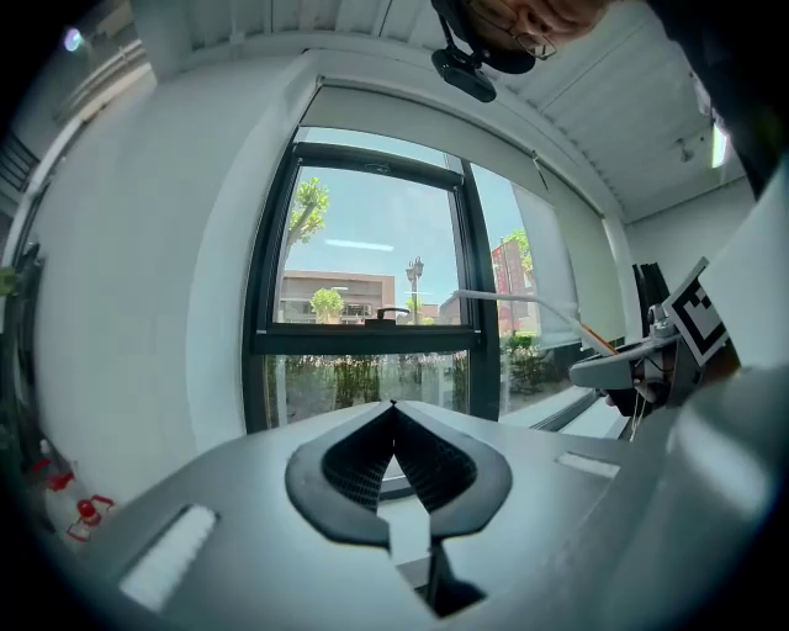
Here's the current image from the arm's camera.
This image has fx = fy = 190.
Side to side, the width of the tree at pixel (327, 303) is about 11.3 centimetres.
